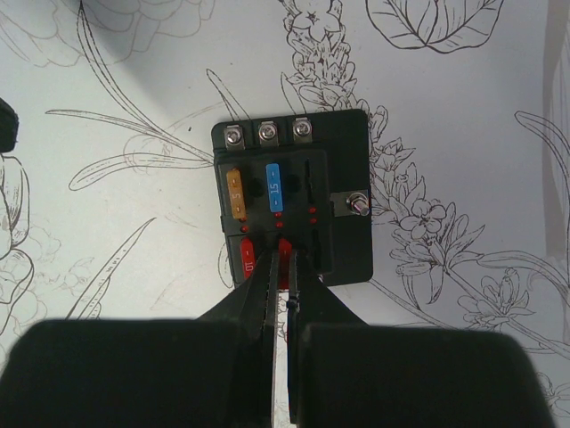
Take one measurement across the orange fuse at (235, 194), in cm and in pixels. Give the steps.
Real size ≈ 2.0 cm
Endpoints: (232, 169), (239, 219)
Size in pixels = √((239 − 232)² + (219 − 169)²) = 50 px
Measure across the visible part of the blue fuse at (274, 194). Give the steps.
Real size ≈ 2.0 cm
Endpoints: (272, 163), (276, 212)
Size in pixels = √((276 − 272)² + (212 − 163)²) = 49 px
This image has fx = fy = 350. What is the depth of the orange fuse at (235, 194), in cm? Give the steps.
Depth = focal length × real size ÷ size in pixels = 350 × 2.0 ÷ 50 = 14.0 cm
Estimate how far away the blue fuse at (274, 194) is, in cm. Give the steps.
Depth = focal length × real size ÷ size in pixels = 350 × 2.0 ÷ 49 = 14.3 cm
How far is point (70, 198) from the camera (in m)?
0.162
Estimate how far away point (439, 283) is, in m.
0.188
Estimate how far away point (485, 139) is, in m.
0.169
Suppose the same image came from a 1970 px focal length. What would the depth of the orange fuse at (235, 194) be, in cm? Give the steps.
Depth = focal length × real size ÷ size in pixels = 1970 × 2.0 ÷ 50 = 78.8 cm
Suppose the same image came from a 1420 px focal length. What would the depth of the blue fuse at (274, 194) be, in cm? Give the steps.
Depth = focal length × real size ÷ size in pixels = 1420 × 2.0 ÷ 49 = 58.0 cm
